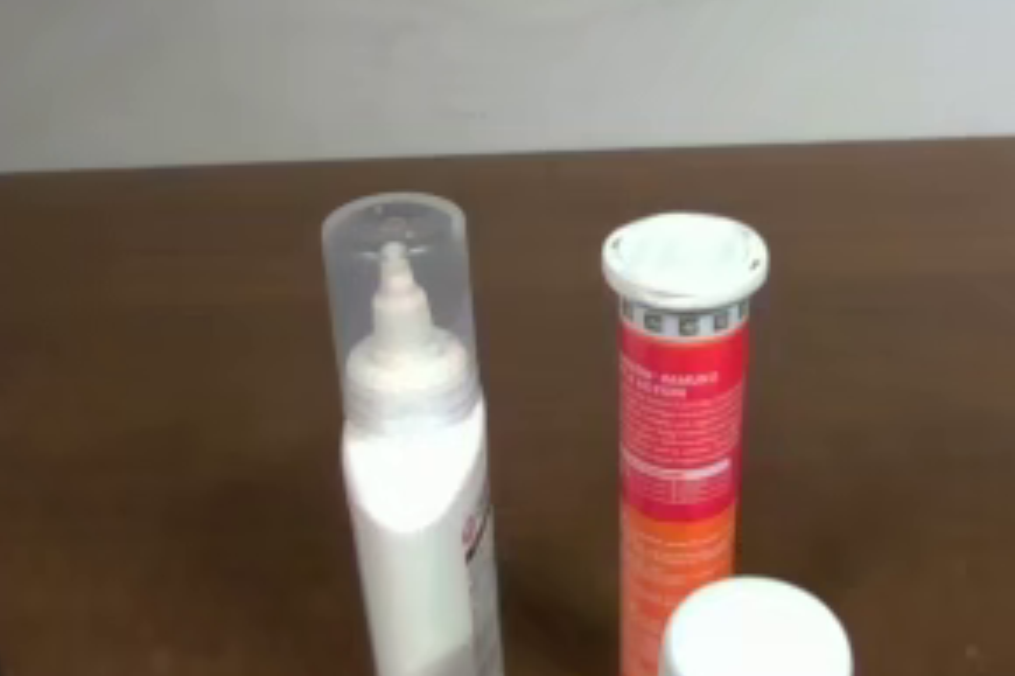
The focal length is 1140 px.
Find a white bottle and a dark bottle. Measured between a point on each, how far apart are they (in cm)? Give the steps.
White bottle: at (414, 436), depth ≈ 24.4 cm
Dark bottle: at (757, 660), depth ≈ 17.5 cm
Gap across the image ≈ 6.8 cm
Depth gap = 24.4 - 17.5 = 6.9 cm
Distance = √(gap across the image² + depth gap²) = √(6.8² + 6.9²) = 9.7 cm
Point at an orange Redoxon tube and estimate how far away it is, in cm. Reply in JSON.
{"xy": [687, 260], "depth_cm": 23.5}
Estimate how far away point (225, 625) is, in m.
0.34
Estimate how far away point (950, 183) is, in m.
0.58
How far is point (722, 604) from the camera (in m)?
0.18
